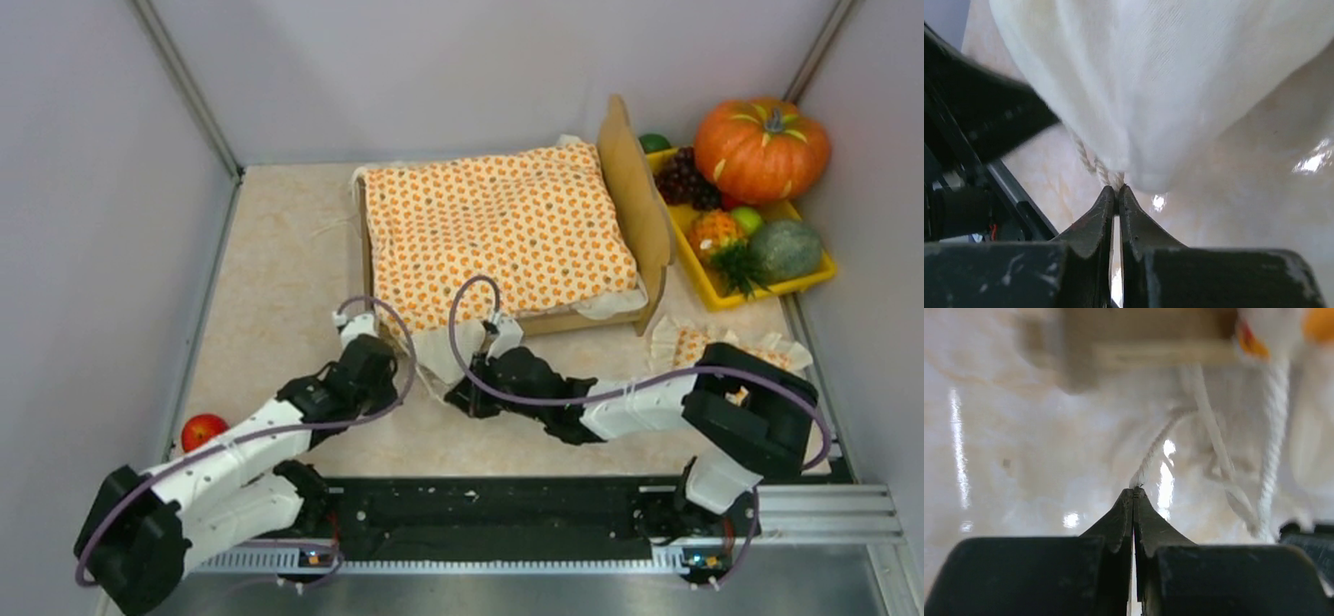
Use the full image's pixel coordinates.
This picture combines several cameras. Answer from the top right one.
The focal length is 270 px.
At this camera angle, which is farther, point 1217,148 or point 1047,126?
point 1047,126

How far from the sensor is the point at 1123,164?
0.12 meters

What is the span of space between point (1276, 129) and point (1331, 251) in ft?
0.22

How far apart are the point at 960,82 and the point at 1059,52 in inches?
3.37

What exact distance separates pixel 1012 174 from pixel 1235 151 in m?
0.28

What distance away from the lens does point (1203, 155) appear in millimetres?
178

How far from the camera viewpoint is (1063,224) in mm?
273

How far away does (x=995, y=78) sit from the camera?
166 mm

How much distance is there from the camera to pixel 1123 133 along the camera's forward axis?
11.2cm

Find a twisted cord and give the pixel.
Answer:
(1102, 174)

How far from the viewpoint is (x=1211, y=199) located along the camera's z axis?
0.572 ft

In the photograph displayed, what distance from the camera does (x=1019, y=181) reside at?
13.03 inches

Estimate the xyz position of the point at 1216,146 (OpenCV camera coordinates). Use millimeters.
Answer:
(56, -5, 173)

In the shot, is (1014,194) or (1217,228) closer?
(1217,228)

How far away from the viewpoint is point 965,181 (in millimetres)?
384

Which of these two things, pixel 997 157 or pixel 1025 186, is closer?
pixel 997 157

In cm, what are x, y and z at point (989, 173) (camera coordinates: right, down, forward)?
(-19.7, 2.8, 37.6)

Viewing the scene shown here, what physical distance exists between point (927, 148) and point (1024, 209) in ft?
0.62
